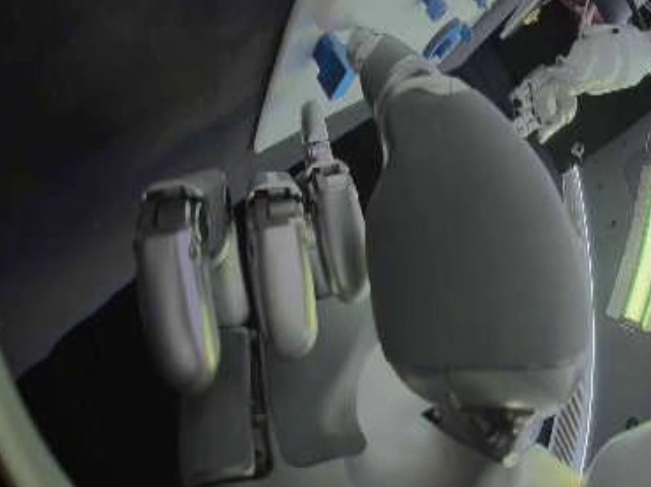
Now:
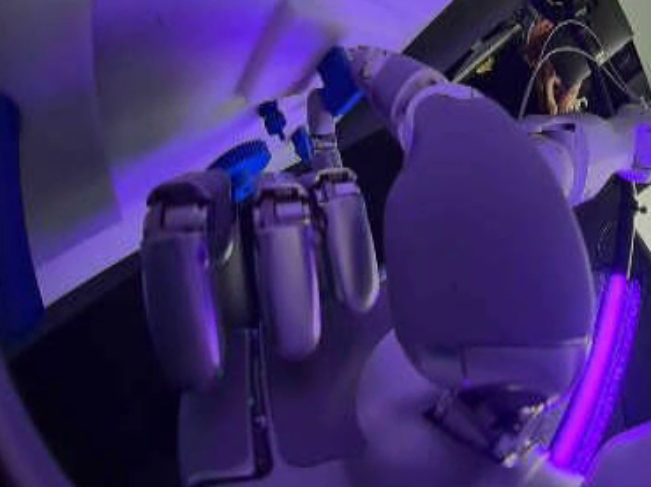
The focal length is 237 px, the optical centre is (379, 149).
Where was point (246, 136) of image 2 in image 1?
[459, 12]
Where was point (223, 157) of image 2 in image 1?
[449, 22]
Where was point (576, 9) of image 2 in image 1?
out of view
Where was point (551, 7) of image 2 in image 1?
out of view
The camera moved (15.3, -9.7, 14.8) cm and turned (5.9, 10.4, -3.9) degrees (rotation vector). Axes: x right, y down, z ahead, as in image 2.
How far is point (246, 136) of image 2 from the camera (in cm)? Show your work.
Same point in image 1: (459, 12)
Lens distortion: too large to triangulate
Estimated depth ≈ 15.4 cm
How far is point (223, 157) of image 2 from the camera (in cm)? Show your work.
Same point in image 1: (449, 22)
Lens distortion: too large to triangulate
Estimated depth ≈ 14.6 cm
